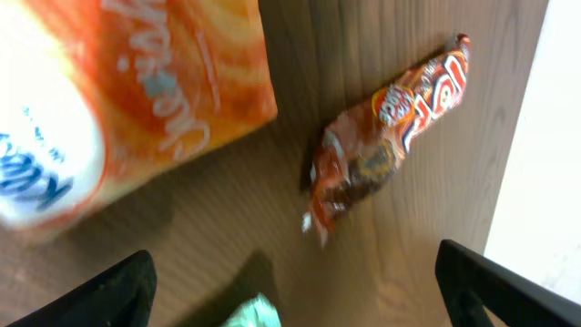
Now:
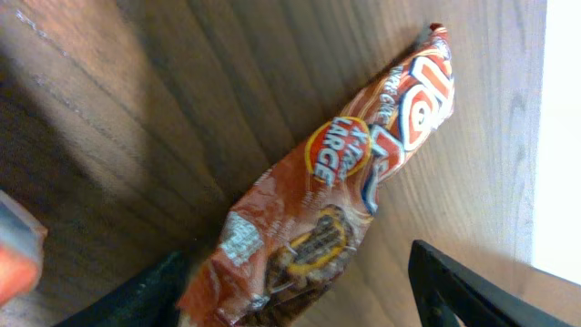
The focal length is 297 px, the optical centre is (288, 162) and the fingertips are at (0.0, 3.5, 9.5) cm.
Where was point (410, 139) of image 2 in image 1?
[435, 110]
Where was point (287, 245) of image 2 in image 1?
[361, 156]
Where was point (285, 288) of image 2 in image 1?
[358, 181]
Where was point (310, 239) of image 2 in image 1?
[373, 156]
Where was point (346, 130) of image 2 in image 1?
[400, 94]
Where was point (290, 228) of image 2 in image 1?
[361, 147]
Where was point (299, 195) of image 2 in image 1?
[367, 129]
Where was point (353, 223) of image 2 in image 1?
[396, 155]
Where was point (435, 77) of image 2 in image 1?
[458, 72]
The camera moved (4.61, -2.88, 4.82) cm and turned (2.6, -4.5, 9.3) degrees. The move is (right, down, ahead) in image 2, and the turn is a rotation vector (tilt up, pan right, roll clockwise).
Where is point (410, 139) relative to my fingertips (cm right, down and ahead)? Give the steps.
In image 1: (435, 110)
Lens distortion: small
Without the rotation = (435, 110) rotated by (-2.6, 4.5, -9.3) degrees = (454, 96)
Disparity in x = 454 − 410 = 44 px
Pixels from centre = 454 − 288 = 166 px
Depth = (focal length × move right − pixels from centre × move ahead) / disparity = (297 × 4.61 − 166 × 4.82) / 44 = (1369.17 − 800.12) / 44 = 569.05 / 44 = 12.9 cm
Right of the camera = (x − centre x) × depth / focal length = (410 − 288) × 12.9 / 297 = 5.3 cm
Down from the camera = (y − centre y) × depth / focal length = (139 − 162) × 12.9 / 297 = -1.0 cm
Offset = (right, down, depth) − fingertips = (5.3, -1.0, 12.9) − (0.0, 3.5, 9.5) = (5.3, -4.5, 3.4) cm
Between the fingers? no
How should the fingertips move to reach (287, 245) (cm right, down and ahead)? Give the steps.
In image 1: (361, 156)
Lens distortion: small
Without the rotation = (361, 156) rotated by (-2.6, 4.5, -9.3) degrees = (385, 156)
Disparity in x = 385 − 287 = 98 px
Pixels from centre = 385 − 288 = 97 px
Depth = (focal length × move right − pixels from centre × move ahead) / disparity = (297 × 4.61 − 97 × 4.82) / 98 = (1369.17 − 467.54) / 98 = 901.63 / 98 = 9.2 cm
Right of the camera = (x − centre x) × depth / focal length = (287 − 288) × 9.2 / 297 = 0.0 cm
Down from the camera = (y − centre y) × depth / focal length = (245 − 162) × 9.2 / 297 = 2.6 cm
Offset = (right, down, depth) − fingertips = (0.0, 2.6, 9.2) − (0.0, 3.5, 9.5) = (0.0, -0.9, -0.3) cm
Between the fingers? yes
